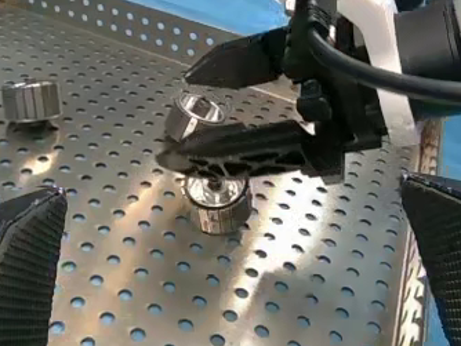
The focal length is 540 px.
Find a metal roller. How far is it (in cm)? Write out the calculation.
Position in the image: (222, 200)
Edges: (192, 206), (250, 206)
Span in the image = 250 - 192 = 58 px
Real span ≈ 3.0 cm
Depth = focal length × real span / span in the image = 540 × 3.0 / 58 = 27.9 cm
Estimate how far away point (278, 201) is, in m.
0.30
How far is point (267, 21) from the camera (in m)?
0.56
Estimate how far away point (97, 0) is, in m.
0.45
